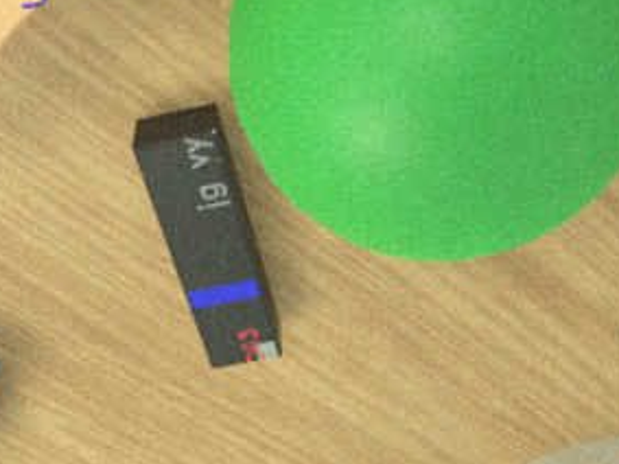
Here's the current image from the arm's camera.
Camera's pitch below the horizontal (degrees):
54
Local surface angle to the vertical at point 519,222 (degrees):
64
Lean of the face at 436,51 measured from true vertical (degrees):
65
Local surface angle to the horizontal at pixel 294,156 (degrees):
50
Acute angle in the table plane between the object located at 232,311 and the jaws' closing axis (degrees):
77
